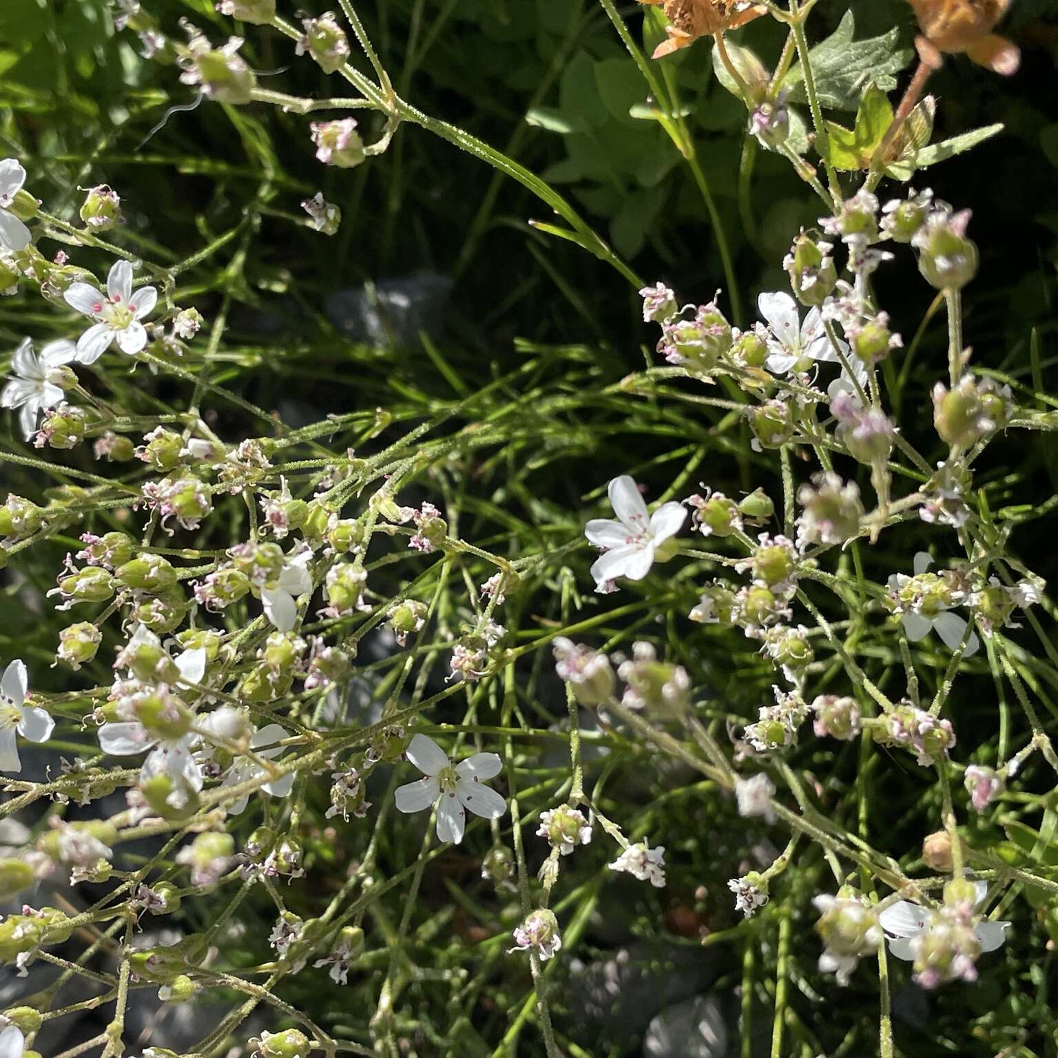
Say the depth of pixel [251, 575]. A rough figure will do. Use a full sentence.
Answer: Measured from the camera, pixel [251, 575] is 167 mm away.
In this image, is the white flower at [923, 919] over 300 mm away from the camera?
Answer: Nope
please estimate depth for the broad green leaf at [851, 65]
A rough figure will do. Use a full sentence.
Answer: The distance between the lens and the broad green leaf at [851, 65] is 191 mm.
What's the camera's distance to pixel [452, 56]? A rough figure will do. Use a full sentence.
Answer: Measured from the camera, pixel [452, 56] is 241 mm away.
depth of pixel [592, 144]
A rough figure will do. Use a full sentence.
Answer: The scene depth at pixel [592, 144] is 220 mm.
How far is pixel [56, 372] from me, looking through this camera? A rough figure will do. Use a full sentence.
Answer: The camera's distance to pixel [56, 372] comes out to 186 mm.
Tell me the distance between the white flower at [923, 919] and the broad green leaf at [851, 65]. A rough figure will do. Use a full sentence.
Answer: The white flower at [923, 919] and the broad green leaf at [851, 65] sit about 91 mm from each other.
